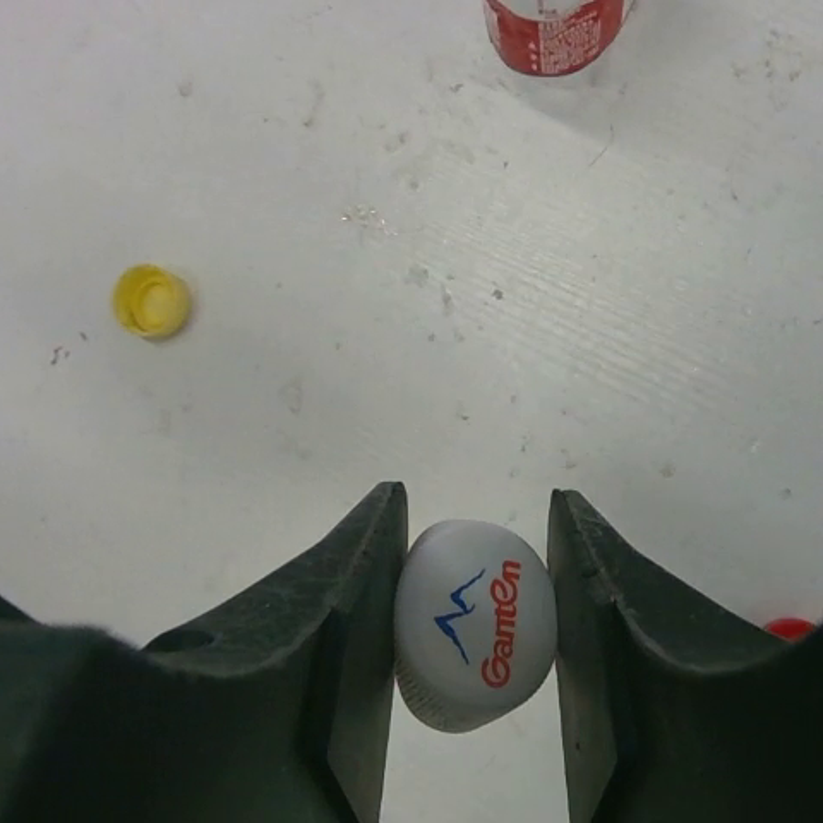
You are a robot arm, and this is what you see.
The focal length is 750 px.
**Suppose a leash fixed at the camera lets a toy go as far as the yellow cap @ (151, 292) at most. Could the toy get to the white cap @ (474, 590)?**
yes

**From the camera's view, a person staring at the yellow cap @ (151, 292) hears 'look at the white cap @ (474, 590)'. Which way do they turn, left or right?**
right

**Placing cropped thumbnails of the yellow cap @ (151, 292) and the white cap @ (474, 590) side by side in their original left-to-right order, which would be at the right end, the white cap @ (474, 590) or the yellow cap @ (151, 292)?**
the white cap

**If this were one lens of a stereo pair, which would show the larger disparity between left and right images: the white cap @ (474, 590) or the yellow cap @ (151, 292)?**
the white cap

